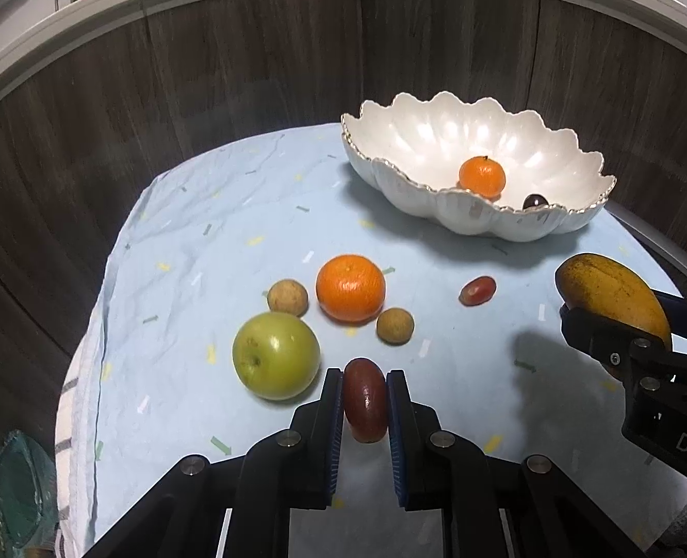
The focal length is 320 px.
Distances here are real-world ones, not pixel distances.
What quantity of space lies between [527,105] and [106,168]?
27.23 inches

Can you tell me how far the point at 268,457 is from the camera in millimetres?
64

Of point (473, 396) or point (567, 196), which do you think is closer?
point (473, 396)

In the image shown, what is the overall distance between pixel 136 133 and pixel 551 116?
66.8 cm

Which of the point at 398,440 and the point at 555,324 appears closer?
the point at 398,440

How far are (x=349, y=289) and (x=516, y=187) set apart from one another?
9.71 inches

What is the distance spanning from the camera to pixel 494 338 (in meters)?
0.189

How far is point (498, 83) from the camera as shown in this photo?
0.427 metres

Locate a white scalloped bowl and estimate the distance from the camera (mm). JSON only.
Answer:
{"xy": [419, 195], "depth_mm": 217}

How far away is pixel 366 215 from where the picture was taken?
0.953 ft

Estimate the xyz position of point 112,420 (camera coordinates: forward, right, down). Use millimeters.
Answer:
(161, -164, 94)

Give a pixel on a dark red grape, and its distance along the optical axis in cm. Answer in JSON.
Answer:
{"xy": [364, 406], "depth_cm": 10.0}

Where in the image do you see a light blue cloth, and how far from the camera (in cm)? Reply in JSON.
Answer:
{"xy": [212, 236], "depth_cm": 28.5}

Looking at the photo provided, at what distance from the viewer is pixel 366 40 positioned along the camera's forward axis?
56.0 cm

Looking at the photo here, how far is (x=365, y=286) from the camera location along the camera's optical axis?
19.5cm

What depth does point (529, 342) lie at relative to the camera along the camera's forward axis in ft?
0.603

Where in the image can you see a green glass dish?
(6, 506)

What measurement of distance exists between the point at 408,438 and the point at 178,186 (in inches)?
16.05

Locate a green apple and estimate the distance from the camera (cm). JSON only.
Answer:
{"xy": [276, 356], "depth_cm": 15.2}

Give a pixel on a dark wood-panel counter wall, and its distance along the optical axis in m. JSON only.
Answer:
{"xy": [212, 66], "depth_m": 0.409}

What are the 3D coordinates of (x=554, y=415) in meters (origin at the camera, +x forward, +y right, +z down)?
(0.146, 0.125, 0.080)

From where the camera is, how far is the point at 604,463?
4.51 inches

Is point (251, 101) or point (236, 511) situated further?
point (251, 101)
